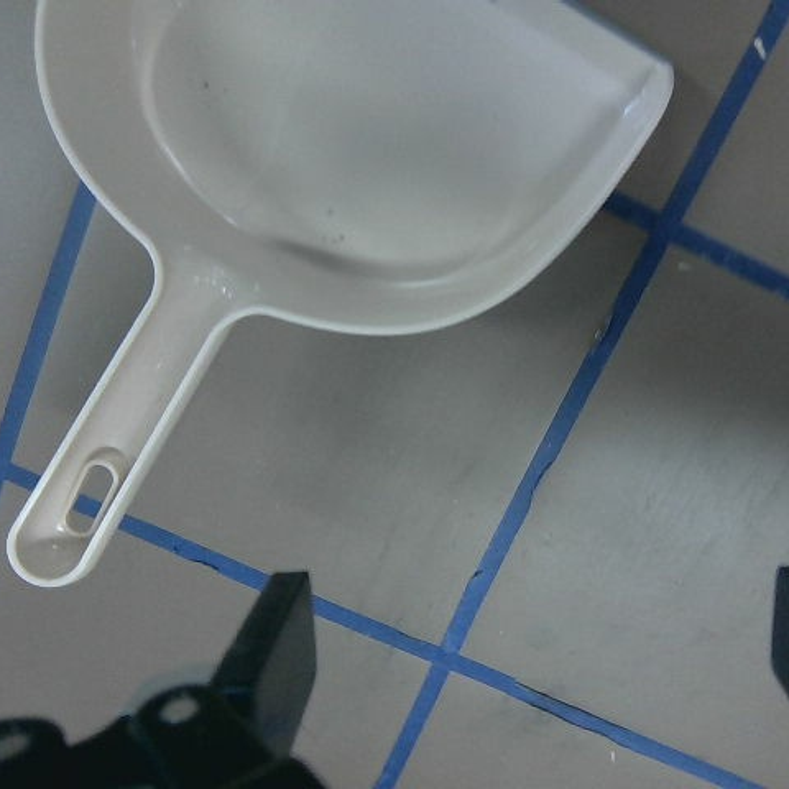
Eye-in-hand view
[request] The dustpan handle at 109,447 - right of the hand or not? Return a boolean.
[reply] false
[request] What is the forward (approach-axis) distance from the jaw tips to the dustpan handle at 109,447 in inches?
[reply] about 4.8 inches
